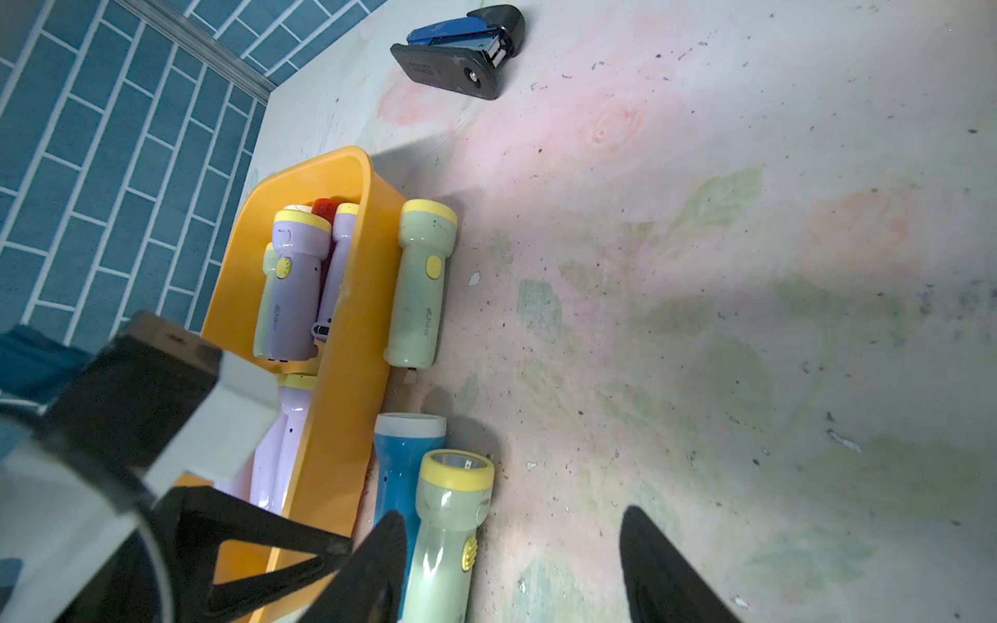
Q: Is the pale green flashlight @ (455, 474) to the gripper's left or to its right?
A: left
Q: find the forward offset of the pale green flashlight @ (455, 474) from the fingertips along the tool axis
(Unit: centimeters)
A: 8.0
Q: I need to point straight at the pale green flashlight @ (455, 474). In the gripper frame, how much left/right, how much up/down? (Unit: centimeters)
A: 2.8 left, 7.4 down
